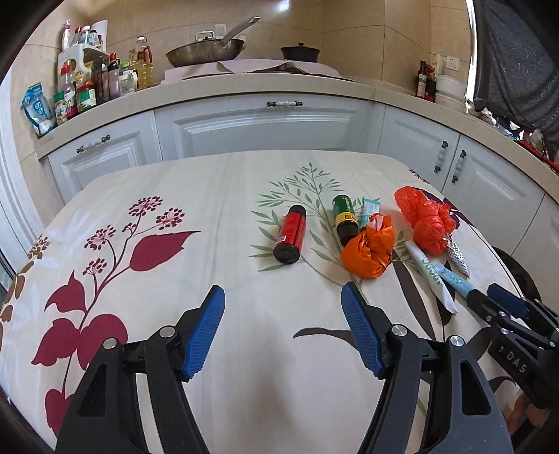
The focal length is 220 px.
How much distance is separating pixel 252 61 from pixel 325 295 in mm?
736

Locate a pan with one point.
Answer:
(206, 51)

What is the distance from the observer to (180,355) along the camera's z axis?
64mm

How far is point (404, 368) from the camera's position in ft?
0.171

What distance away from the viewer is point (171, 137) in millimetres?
508

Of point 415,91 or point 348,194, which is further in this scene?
point 415,91

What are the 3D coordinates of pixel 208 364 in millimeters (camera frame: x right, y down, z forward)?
(-49, 86, 118)

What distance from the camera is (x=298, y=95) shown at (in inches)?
22.92

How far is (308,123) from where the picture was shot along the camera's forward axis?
66.5cm

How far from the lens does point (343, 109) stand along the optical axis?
0.682 meters

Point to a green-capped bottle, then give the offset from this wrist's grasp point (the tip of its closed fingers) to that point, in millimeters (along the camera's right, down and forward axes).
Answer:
(344, 218), offset (63, -51, 82)

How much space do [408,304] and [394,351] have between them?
0.372 ft

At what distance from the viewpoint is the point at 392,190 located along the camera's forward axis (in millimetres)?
310

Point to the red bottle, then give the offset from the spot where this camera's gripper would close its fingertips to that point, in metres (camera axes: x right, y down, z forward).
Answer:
[290,232], offset (0.007, -0.036, 0.060)

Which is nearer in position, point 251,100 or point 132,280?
point 132,280

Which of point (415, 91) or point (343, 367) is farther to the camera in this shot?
point (415, 91)

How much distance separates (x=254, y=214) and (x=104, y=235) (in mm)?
207

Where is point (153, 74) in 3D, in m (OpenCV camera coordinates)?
(-0.522, -0.649, 0.565)

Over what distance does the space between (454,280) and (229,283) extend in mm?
219

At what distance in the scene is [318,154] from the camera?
0.415 m
